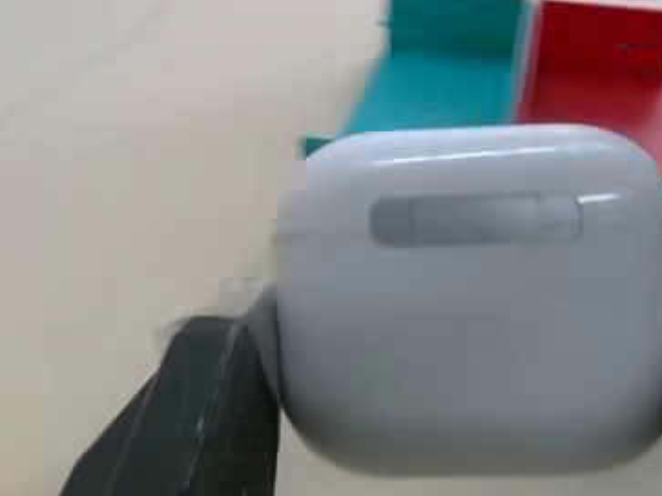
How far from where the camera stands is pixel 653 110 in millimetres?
342

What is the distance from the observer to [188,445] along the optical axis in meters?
0.064

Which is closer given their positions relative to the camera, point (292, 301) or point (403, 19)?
point (292, 301)

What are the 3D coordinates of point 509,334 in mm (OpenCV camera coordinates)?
(21, 10, 83)

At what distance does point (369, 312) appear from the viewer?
3.40 inches

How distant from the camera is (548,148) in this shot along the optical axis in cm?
8.6

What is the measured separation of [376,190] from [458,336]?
0.065ft

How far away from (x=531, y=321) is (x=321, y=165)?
0.032 meters

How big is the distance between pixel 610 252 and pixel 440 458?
0.105ft

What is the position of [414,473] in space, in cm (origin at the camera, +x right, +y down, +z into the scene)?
(1.0, 2.8, 8.9)

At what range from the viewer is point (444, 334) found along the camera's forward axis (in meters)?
0.085

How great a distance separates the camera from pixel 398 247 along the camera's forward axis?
86 millimetres

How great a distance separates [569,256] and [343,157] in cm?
3.0

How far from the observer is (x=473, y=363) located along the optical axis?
8.4cm

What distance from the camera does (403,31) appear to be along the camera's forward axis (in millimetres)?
391

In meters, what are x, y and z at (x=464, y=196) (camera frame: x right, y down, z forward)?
(0.016, -0.006, 0.085)

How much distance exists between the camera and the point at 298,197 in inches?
3.50

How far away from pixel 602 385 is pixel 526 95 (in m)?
0.286

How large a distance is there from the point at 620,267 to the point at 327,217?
0.116ft
